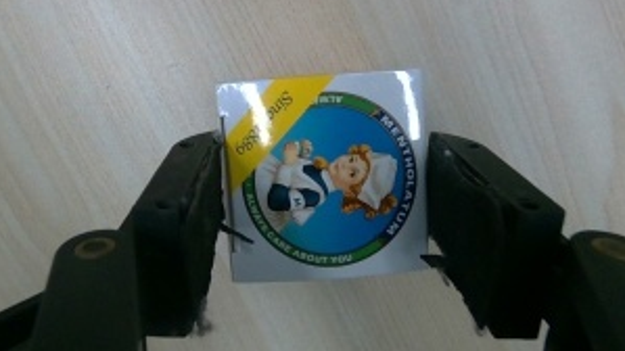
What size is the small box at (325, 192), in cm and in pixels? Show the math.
Actual span ≈ 4.3 cm
Opposite edges: (318, 75), (331, 275)
Apparent span = √((331 - 318)² + (275 - 75)²) = 200 px
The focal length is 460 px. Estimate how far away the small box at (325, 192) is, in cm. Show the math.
Depth = focal length × actual span / apparent span = 460 × 4.3 / 200 = 9.9 cm
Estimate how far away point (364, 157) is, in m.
0.093
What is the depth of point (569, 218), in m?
0.164
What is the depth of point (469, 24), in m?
0.154
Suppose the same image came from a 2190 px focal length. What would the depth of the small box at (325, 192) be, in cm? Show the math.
Depth = focal length × actual span / apparent span = 2190 × 4.3 / 200 = 47.1 cm
